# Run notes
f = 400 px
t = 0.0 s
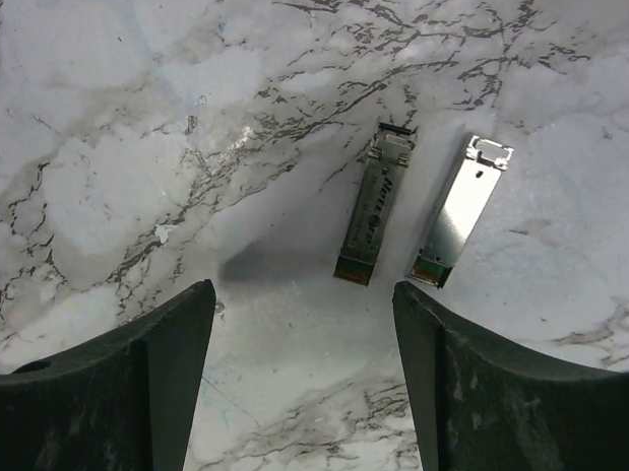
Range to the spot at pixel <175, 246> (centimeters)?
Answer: 15.8 cm
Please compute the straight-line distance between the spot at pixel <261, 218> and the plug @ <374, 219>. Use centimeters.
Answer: 4.2 cm
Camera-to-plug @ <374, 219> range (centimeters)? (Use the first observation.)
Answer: 14.3 cm
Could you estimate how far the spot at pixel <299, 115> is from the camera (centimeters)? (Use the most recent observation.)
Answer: 13.7 cm
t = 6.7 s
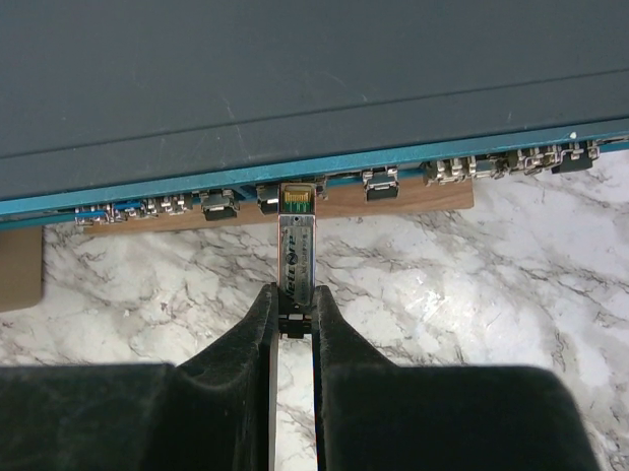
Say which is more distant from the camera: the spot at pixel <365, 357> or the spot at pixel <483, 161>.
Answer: the spot at pixel <483, 161>
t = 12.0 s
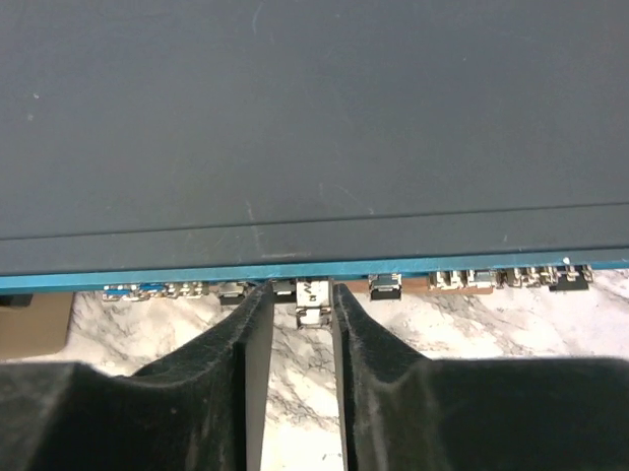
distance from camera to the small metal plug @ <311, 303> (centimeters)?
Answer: 15.4 cm
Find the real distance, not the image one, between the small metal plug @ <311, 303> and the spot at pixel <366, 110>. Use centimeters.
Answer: 7.9 cm
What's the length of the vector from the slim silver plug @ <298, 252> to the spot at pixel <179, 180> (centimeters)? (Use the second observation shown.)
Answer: 4.9 cm
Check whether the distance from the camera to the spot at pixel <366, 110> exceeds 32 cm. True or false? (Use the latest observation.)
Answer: false
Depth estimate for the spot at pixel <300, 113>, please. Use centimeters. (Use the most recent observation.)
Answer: 16.1 cm
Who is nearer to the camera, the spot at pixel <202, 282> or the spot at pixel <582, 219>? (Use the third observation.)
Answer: the spot at pixel <582, 219>
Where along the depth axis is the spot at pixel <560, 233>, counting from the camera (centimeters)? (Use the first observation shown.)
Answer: 14.0 cm
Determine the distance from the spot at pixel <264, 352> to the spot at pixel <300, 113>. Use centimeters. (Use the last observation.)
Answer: 9.5 cm
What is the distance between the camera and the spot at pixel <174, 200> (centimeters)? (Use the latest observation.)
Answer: 16.0 cm
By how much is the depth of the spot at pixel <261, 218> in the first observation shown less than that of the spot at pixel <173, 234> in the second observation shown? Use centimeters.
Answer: 31.4 cm
